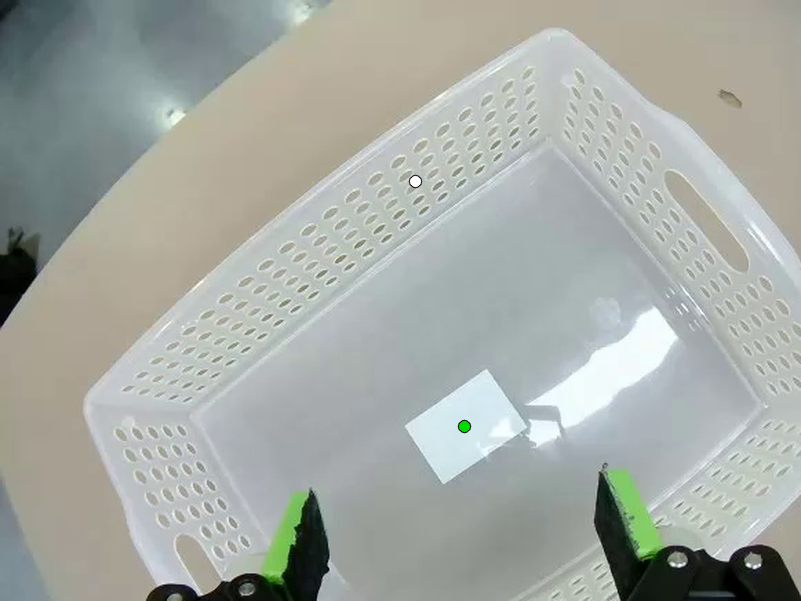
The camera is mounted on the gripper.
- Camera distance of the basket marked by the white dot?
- 0.220 m
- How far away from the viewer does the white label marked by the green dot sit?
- 0.244 m
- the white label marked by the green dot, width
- 0.035 m
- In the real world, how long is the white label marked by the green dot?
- 0.050 m
